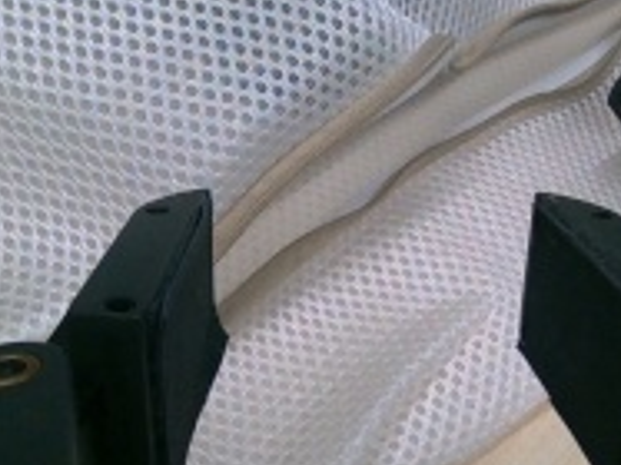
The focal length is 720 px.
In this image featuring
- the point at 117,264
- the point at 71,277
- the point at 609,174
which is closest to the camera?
the point at 117,264

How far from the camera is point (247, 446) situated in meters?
0.168

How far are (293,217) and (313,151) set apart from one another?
0.018m

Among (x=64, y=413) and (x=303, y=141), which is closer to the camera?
(x=64, y=413)

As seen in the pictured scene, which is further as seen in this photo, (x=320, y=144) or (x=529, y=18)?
(x=529, y=18)

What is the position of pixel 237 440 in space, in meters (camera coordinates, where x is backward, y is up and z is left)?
(-0.168, -0.049, 0.017)

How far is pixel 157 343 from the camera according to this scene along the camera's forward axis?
0.260 feet

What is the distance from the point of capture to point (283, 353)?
0.182m

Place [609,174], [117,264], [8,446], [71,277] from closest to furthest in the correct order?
[8,446]
[117,264]
[71,277]
[609,174]

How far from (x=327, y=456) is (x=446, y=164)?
3.81 inches

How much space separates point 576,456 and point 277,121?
4.58 inches

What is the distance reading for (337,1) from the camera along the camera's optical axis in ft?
0.596

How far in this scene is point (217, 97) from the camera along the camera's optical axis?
0.179 meters

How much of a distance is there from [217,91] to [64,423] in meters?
0.125

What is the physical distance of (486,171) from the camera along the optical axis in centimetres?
22.4

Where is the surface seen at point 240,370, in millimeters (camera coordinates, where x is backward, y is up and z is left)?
(-177, -34, 17)

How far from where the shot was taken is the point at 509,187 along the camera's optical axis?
0.222 metres

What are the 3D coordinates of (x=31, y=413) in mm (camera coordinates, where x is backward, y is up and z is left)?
(-67, -17, 26)

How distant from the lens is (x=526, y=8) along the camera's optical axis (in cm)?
26.4

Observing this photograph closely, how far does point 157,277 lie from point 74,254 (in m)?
0.097

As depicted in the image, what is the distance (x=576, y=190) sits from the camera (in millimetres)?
228

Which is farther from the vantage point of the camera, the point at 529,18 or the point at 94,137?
the point at 529,18

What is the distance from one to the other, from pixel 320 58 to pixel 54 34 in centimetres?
6.5
